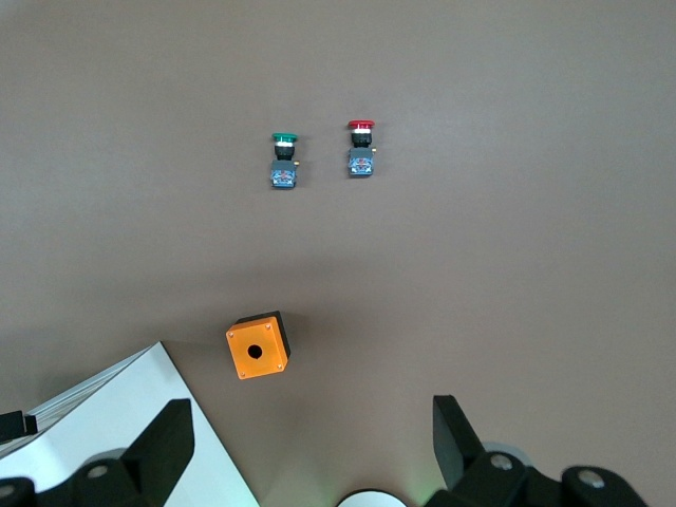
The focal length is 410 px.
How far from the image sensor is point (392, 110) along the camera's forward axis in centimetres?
60.2

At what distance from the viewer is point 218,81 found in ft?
1.998

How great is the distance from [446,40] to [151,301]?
611 millimetres

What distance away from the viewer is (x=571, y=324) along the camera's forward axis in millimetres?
642

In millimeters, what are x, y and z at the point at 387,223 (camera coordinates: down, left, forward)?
(-49, -72, 631)

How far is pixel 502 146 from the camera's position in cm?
60.1

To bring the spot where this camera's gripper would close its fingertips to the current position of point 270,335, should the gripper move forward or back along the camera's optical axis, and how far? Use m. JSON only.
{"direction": "forward", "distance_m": 0.446}

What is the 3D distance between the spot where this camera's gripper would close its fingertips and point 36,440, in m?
0.400

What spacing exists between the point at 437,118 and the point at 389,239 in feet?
0.630

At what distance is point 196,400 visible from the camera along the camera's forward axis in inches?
27.66

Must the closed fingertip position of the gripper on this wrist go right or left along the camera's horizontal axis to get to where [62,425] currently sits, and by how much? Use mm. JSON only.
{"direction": "left", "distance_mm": 290}

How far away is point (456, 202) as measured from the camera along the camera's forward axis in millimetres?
619

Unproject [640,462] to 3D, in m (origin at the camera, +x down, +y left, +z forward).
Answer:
(0.345, -0.500, 0.675)

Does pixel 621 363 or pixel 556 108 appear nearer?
pixel 556 108

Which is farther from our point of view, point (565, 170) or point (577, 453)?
point (577, 453)

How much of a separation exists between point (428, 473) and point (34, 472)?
0.569 metres

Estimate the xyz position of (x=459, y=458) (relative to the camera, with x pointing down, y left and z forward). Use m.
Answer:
(0.058, -0.034, 0.116)

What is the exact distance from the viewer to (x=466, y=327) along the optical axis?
0.653 metres

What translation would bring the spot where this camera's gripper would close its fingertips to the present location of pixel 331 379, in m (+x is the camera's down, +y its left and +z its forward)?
(0.148, 0.005, 0.518)

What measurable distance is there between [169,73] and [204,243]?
0.859 feet

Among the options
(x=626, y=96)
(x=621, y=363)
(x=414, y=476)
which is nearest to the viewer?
(x=626, y=96)

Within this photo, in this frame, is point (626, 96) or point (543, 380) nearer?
point (626, 96)

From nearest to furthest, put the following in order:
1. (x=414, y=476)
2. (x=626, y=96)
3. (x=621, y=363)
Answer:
(x=626, y=96)
(x=621, y=363)
(x=414, y=476)

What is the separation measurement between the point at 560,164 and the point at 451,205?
0.169m

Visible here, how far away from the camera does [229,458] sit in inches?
28.06

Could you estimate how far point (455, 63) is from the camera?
585 millimetres

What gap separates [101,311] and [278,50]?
0.510m
